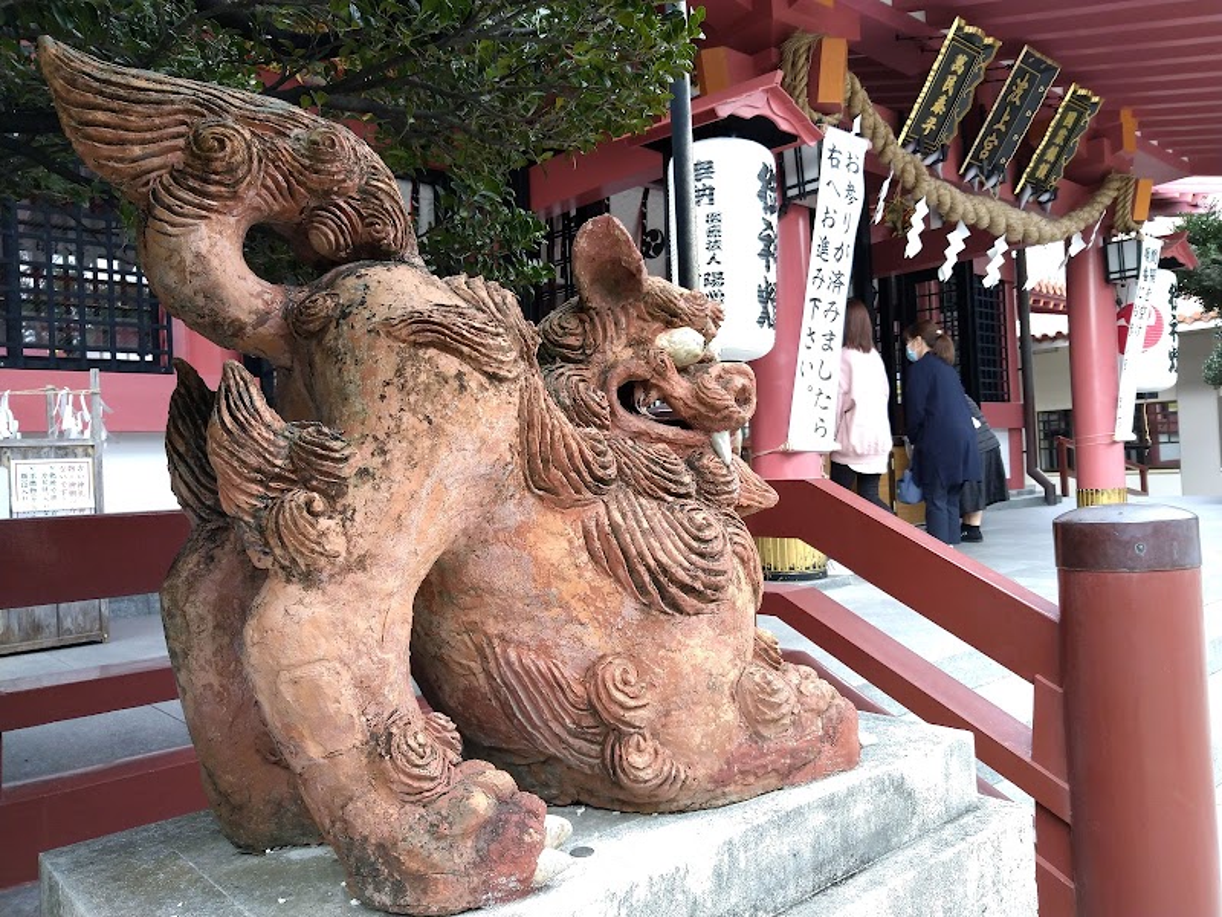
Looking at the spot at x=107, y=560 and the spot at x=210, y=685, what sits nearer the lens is the spot at x=210, y=685.
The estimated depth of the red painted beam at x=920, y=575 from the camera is 3.64 m.
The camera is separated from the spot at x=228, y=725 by 2.75 m.
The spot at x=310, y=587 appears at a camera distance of 2.60 m.
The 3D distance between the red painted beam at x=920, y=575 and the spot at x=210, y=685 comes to 1.89 m.
